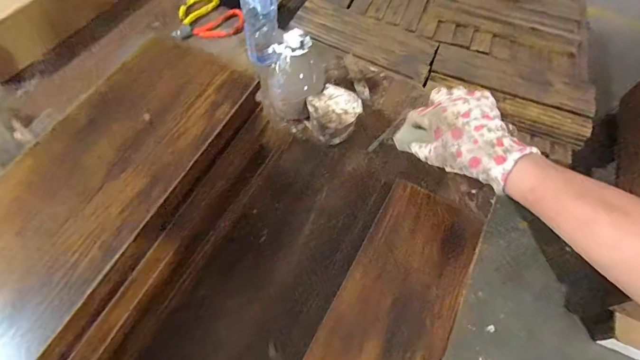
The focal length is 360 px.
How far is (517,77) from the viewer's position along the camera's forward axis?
4.444 feet

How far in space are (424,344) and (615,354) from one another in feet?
3.693

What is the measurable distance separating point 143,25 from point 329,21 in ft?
2.992

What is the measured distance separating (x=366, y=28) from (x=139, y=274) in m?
1.373

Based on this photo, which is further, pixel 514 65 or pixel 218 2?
pixel 514 65

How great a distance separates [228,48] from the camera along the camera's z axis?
26.93 inches

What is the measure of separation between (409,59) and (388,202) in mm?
1099

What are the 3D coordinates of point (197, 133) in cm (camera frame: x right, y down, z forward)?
(-10.0, -3.8, 29.4)

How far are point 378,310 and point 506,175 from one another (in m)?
0.191

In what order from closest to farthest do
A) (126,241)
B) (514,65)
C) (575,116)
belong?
(126,241) < (575,116) < (514,65)

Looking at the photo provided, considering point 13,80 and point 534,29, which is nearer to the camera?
point 13,80

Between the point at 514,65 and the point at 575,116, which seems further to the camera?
the point at 514,65

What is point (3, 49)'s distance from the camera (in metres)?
0.585

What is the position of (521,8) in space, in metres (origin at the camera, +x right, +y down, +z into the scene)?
(0.842, -0.717, 1.498)

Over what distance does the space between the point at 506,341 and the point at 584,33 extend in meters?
1.172

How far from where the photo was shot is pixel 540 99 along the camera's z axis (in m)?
1.298

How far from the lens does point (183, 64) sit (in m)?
0.321

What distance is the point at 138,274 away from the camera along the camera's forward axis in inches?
11.67

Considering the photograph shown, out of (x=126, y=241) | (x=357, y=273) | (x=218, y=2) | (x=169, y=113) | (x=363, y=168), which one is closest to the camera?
(x=126, y=241)

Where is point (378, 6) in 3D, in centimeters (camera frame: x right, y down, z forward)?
(24.1, -71.1, 147.3)

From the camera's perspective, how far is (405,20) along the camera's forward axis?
4.660 ft

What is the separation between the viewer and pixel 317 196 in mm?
543

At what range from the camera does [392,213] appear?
44.1 centimetres
